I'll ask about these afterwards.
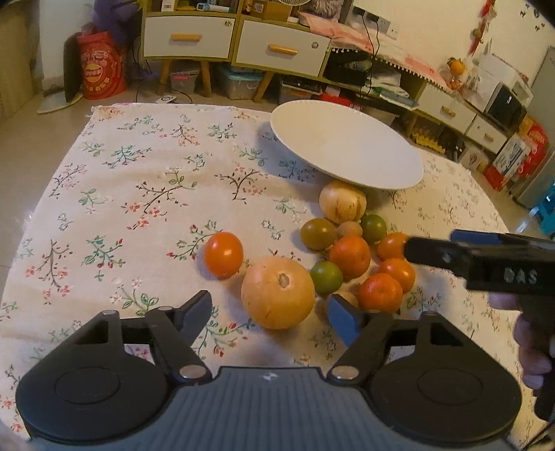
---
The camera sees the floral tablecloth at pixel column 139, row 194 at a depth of 22.2 centimetres.
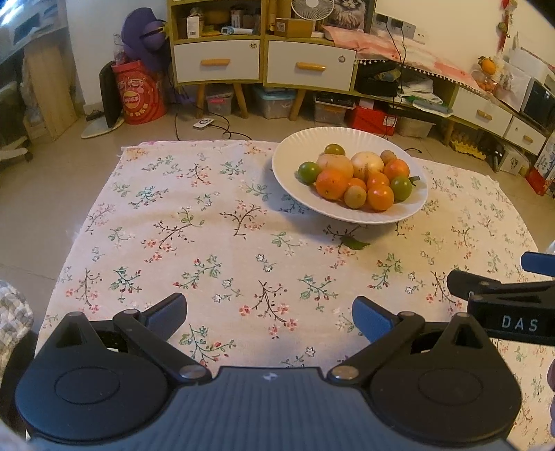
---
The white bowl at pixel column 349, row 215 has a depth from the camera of 26.3 centimetres.
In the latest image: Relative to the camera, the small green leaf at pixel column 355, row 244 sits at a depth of 28.9 centimetres.
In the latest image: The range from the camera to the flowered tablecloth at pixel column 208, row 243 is 27.9 centimetres.
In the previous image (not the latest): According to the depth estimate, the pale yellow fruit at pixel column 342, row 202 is 24.0 centimetres from the camera.
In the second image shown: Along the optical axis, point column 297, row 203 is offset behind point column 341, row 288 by 6.8 centimetres.
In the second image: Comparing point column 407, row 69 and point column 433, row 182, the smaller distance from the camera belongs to point column 433, row 182.
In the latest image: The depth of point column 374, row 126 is 106.9 centimetres.
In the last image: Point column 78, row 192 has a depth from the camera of 80.9 centimetres.
